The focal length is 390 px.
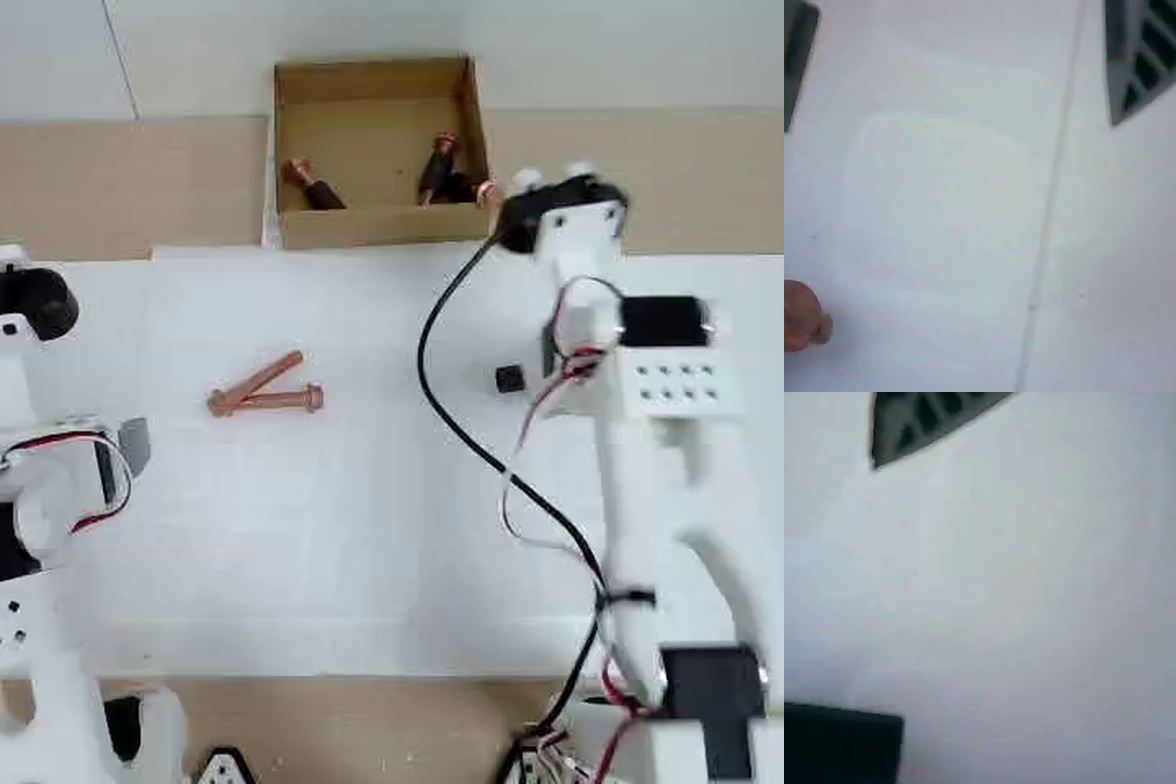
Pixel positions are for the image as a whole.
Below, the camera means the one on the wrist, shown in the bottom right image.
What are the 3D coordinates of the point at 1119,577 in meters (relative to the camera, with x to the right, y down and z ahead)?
(0.074, -0.006, 0.206)

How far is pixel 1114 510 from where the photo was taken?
0.661 ft

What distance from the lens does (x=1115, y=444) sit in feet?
0.65

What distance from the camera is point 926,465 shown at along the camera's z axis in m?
0.20

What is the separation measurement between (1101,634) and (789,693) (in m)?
0.17

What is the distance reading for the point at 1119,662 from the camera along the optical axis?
21.2 centimetres

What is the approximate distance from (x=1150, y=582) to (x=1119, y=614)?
0.02 meters

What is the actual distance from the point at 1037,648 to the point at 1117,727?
64 mm

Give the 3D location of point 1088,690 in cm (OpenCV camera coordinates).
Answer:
(5.9, 5.6, 21.5)

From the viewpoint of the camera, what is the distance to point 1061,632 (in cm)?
21.1

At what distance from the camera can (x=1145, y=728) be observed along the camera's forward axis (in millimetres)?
217

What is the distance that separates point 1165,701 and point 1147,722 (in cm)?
1.6

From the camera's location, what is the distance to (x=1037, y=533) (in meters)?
0.20

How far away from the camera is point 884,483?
202 millimetres

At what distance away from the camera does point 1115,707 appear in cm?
21.6

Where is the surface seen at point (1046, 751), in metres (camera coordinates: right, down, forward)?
(0.037, 0.091, 0.220)

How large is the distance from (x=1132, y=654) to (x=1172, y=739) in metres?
0.06
